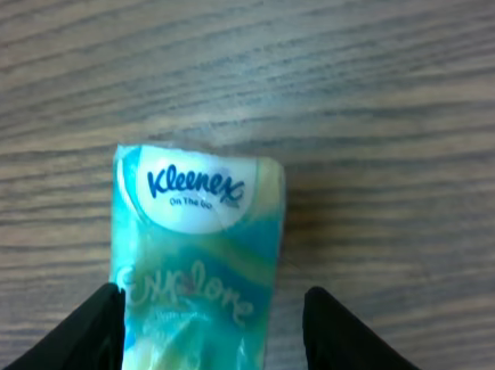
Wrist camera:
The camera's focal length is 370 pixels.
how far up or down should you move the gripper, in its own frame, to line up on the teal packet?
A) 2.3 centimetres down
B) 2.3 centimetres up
B) 2.3 centimetres up

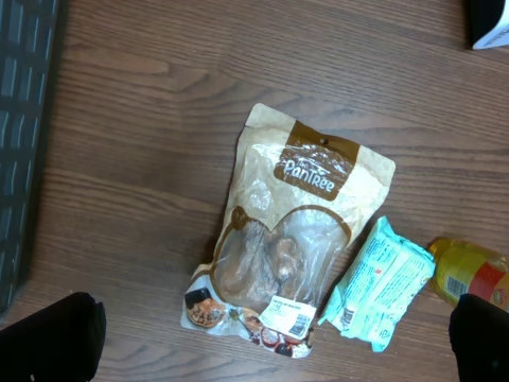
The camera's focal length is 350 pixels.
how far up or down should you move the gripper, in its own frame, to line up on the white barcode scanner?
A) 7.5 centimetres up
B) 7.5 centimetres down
A) 7.5 centimetres up

